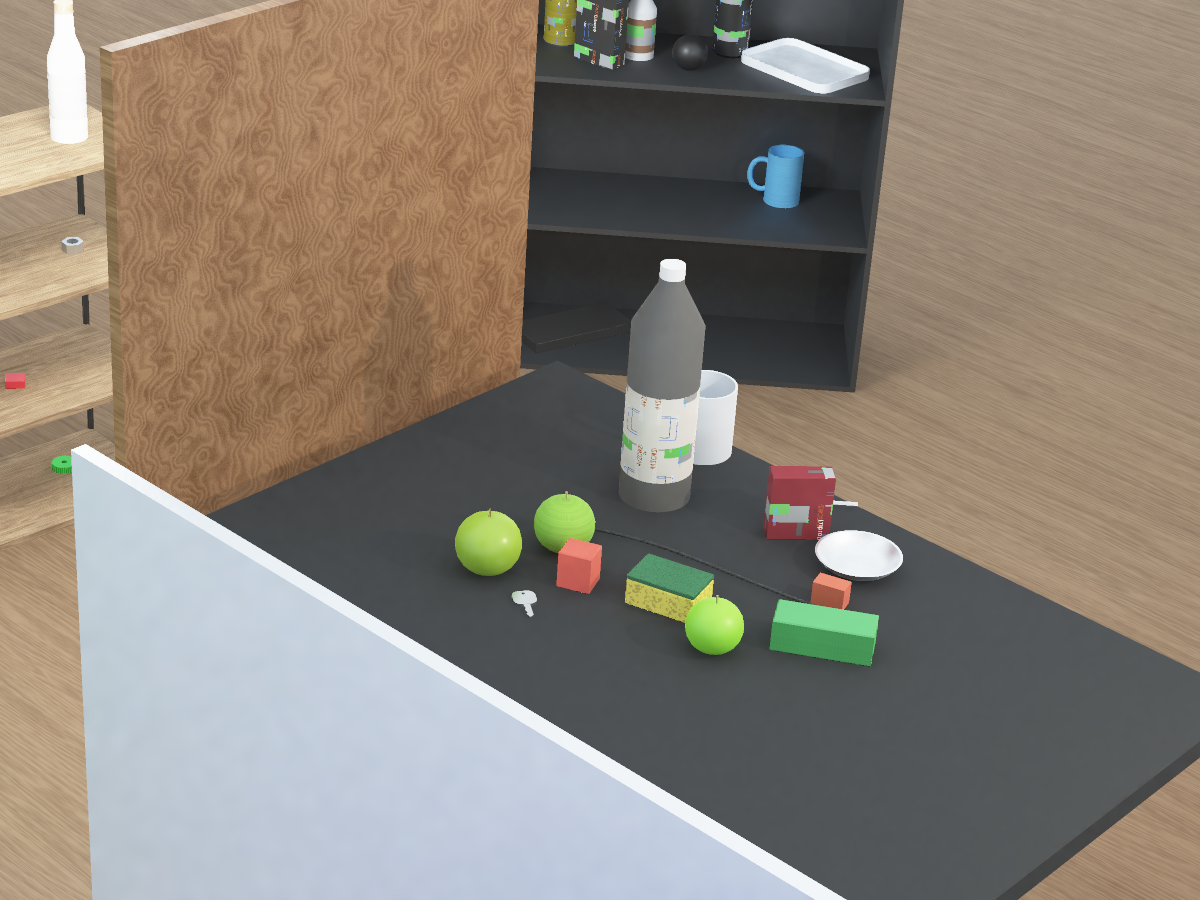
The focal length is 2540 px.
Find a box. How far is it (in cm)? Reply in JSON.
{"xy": [799, 502], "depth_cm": 300.9}
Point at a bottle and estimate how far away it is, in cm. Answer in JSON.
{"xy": [662, 395], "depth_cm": 299.3}
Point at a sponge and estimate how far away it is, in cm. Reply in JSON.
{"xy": [667, 587], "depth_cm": 285.2}
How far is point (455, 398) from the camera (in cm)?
339.8
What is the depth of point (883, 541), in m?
3.009
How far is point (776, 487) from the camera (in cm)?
299.6
